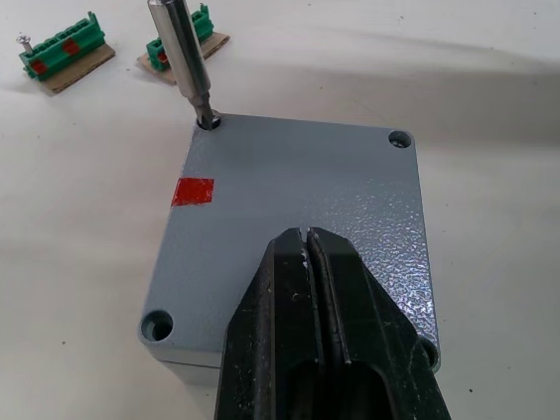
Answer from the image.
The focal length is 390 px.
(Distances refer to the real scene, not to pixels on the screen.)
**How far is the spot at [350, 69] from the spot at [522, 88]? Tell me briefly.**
Straight line: 10.3 centimetres.

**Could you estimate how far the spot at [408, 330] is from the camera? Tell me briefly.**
About 6.6 centimetres.

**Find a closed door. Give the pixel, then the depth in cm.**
I don't see the closed door anywhere in the frame.

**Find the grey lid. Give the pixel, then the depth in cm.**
[298, 201], 10.9 centimetres

